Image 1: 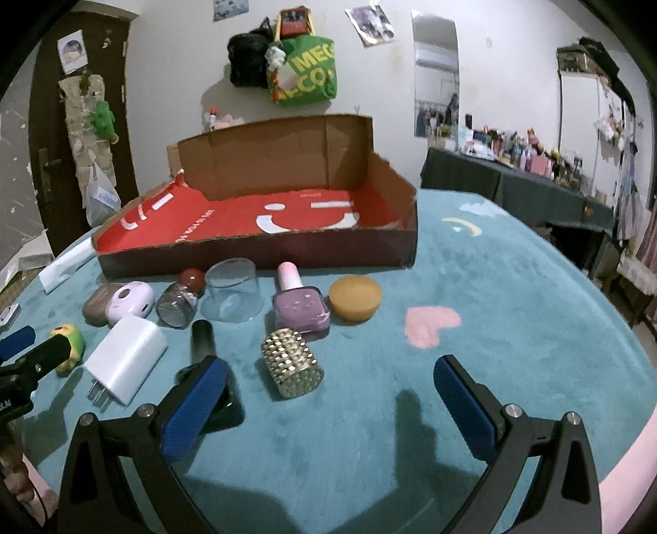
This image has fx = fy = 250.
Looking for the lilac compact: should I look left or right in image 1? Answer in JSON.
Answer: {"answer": "left"}
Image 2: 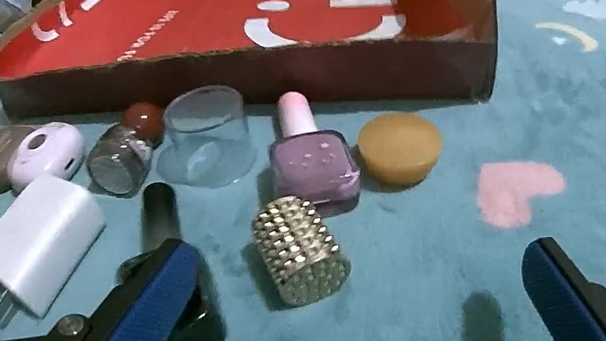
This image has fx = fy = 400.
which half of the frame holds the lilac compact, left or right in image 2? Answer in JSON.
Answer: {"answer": "left"}
